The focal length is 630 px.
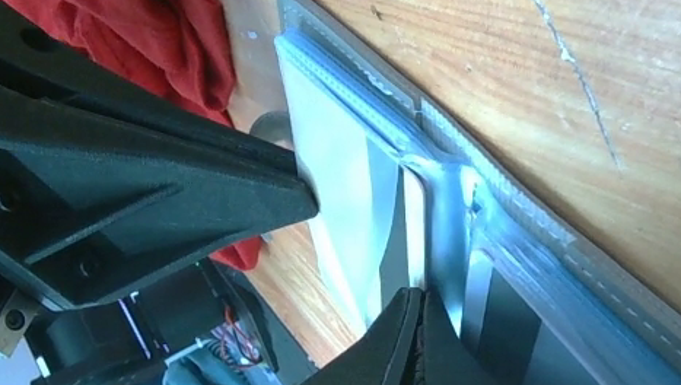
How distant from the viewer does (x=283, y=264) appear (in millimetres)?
326

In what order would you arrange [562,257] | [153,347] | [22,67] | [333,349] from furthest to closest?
[153,347]
[333,349]
[22,67]
[562,257]

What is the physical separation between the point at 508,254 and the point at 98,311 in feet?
1.439

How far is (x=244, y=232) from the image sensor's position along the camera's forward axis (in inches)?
7.42

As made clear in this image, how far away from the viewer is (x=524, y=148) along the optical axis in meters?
0.101

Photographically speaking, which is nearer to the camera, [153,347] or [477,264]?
[477,264]

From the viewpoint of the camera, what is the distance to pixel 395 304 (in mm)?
129

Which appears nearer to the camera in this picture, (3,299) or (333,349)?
(3,299)

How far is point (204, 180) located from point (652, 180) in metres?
0.123

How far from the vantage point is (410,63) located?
0.404 ft

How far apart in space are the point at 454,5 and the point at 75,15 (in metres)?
0.245

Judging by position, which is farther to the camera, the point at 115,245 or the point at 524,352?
the point at 115,245

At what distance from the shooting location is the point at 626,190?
0.083 meters

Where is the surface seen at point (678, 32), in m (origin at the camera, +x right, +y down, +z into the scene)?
(0.038, -0.018, 0.066)

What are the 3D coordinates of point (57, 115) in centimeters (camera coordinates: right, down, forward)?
(-6.8, -1.9, 16.8)

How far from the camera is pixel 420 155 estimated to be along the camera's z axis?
123 millimetres

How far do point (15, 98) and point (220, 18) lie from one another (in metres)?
0.079

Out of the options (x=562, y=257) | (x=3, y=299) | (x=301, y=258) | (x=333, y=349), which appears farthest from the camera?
(x=333, y=349)

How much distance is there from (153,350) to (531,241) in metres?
0.453

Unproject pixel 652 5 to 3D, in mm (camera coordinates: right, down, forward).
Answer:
(35, -21, 67)

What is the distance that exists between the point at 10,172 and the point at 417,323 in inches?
4.78

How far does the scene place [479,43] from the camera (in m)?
0.101

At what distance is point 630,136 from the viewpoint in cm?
7.8
